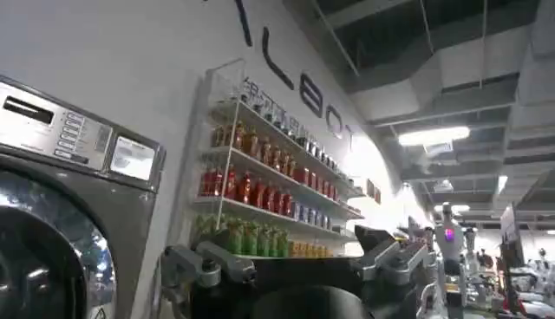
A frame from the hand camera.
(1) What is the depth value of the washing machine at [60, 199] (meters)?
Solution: around 0.571 meters
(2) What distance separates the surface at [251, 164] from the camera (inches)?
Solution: around 77.0 inches
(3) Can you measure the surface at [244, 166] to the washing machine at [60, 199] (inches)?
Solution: around 56.4 inches
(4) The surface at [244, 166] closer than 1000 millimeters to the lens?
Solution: nope
